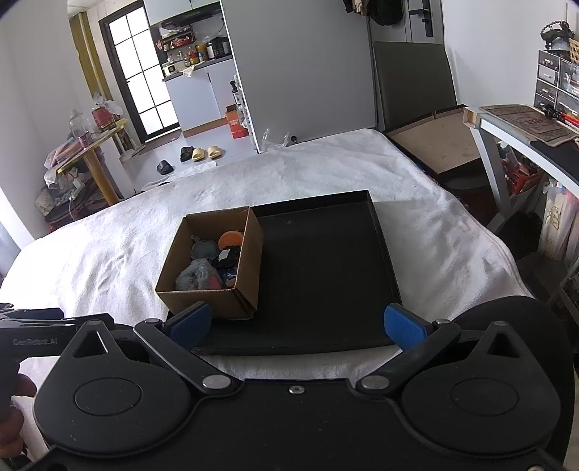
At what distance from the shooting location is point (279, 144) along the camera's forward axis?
5.438 ft

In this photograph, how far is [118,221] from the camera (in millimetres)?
765

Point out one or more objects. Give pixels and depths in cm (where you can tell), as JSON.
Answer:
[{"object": "box", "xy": [214, 300]}, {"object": "tray", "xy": [325, 275], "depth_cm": 45.7}]

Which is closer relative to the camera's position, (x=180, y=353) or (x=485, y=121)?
(x=180, y=353)

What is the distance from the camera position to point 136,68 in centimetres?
223.9

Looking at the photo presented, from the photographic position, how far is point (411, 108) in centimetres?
85.5

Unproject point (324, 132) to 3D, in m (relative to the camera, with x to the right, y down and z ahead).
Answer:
(0.191, -0.731, 1.717)

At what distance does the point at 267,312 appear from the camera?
0.425m

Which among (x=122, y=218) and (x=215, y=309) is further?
(x=122, y=218)

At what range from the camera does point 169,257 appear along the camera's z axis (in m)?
0.427

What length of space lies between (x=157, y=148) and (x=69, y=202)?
1664 mm

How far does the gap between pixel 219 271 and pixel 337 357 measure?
246 mm

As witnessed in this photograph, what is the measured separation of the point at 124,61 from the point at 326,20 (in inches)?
97.11

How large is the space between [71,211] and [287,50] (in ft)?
5.143

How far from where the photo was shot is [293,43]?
1.298 meters

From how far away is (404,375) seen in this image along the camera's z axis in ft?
0.206

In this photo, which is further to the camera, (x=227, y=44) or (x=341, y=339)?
(x=227, y=44)

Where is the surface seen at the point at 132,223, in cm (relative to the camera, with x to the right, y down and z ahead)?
(-51.2, -5.3, 73.5)
